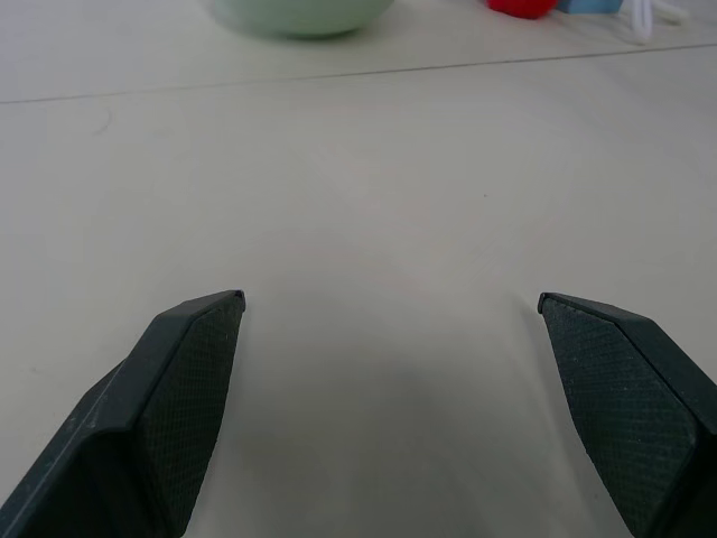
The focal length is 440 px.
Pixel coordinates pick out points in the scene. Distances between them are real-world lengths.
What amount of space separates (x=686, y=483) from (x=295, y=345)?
75 mm

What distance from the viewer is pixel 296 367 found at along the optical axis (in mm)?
100

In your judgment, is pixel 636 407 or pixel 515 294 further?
pixel 515 294

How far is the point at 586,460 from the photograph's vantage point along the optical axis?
9.3 centimetres

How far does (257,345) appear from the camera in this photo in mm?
102

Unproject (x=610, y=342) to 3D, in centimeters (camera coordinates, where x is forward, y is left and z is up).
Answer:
(7.6, -4.4, -1.2)

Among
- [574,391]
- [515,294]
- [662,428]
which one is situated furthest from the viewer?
[515,294]

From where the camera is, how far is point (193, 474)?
0.07 meters

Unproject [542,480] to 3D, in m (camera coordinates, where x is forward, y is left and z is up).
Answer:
(0.090, -0.038, -0.043)

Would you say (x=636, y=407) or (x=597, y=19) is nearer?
(x=636, y=407)

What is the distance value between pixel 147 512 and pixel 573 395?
0.250 feet

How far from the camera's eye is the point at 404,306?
115 millimetres

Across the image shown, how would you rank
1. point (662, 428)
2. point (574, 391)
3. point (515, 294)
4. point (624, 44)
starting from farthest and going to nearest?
point (624, 44), point (515, 294), point (574, 391), point (662, 428)

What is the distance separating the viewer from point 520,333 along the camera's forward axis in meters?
0.11

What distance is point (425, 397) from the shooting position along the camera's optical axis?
3.92 inches

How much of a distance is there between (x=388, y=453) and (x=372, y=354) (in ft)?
0.07

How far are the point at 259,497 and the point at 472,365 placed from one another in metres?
0.06

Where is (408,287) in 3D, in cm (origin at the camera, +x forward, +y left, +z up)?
(11.9, -1.3, -0.4)

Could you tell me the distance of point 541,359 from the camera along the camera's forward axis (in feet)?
0.35

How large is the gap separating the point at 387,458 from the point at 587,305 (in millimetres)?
51

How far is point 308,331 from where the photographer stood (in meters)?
0.11

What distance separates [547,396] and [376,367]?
0.04m

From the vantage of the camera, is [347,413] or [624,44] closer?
[347,413]
